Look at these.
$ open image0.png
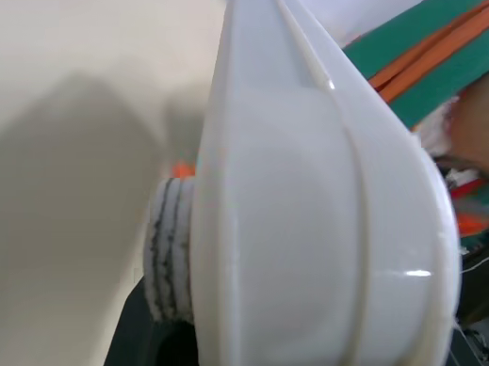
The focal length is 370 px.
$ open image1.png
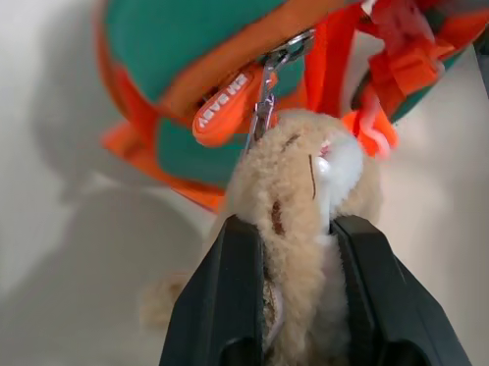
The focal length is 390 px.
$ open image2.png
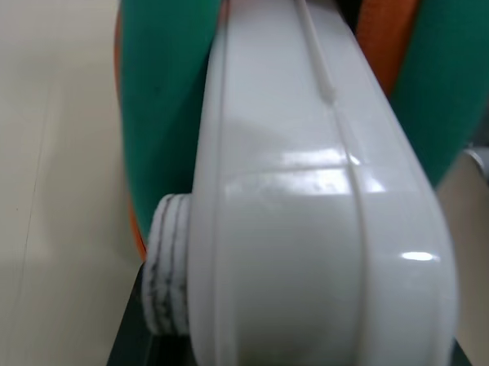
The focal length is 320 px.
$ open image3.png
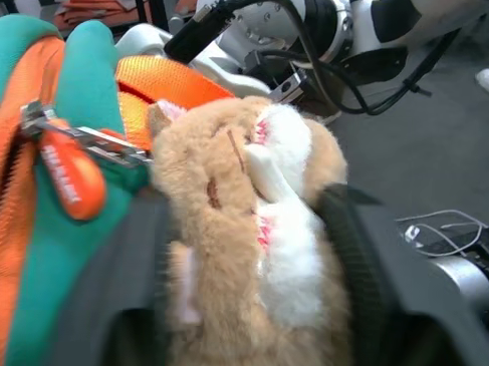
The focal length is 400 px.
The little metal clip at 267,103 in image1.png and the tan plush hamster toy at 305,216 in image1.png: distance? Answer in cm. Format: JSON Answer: {"answer_cm": 4.5}
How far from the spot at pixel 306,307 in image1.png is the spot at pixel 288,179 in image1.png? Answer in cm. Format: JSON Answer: {"answer_cm": 2.8}
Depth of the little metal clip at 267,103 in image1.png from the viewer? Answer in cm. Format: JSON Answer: {"answer_cm": 11.2}
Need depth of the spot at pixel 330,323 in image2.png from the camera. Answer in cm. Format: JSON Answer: {"answer_cm": 6.1}
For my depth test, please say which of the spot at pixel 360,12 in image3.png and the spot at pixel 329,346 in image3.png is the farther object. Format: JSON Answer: {"answer": "spot at pixel 360,12 in image3.png"}
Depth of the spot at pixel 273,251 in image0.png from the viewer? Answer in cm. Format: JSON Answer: {"answer_cm": 5.6}
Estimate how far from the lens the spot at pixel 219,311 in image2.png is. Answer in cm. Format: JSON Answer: {"answer_cm": 6.1}
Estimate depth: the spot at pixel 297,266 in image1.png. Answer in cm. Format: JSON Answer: {"answer_cm": 7.3}
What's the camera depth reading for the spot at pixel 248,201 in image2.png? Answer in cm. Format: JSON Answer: {"answer_cm": 6.3}
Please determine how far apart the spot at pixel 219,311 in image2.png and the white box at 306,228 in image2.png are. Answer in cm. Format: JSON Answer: {"answer_cm": 2.3}
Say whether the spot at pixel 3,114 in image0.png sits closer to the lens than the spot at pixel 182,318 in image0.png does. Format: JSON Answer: {"answer": false}
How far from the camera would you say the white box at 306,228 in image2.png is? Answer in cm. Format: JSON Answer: {"answer_cm": 6.2}
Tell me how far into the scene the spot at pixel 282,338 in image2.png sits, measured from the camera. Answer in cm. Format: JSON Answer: {"answer_cm": 6.2}
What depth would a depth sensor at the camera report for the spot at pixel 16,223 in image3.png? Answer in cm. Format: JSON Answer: {"answer_cm": 8.7}
